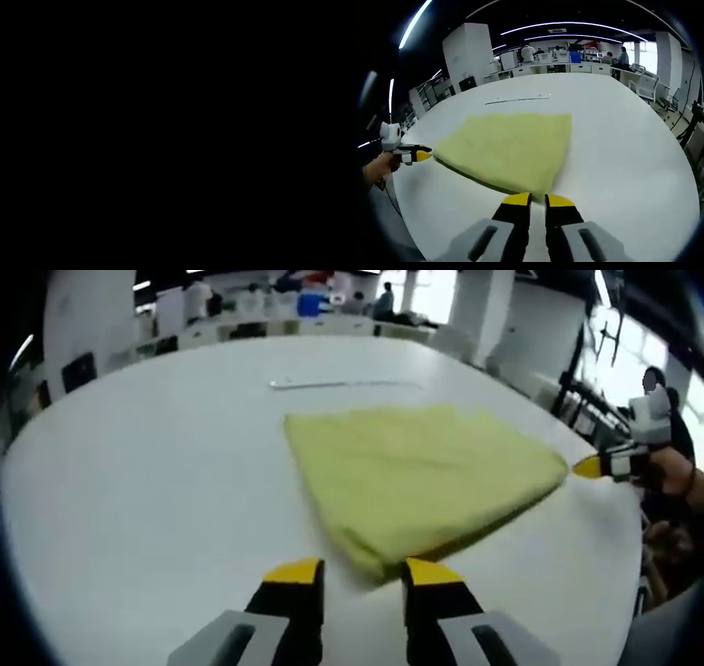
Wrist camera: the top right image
The point at (566, 151) and the thin strip located at (518, 100) are 31.2 centimeters apart.
From the camera, the thin strip located at (518, 100) is more distant than the point at (566, 127) by 18.8 centimeters.
The distance from the camera to the point at (629, 178) exceeds that to the point at (544, 235) by 2.4 centimeters.
Comparing the point at (522, 69) with the point at (556, 167), the nearer to the camera is the point at (556, 167).
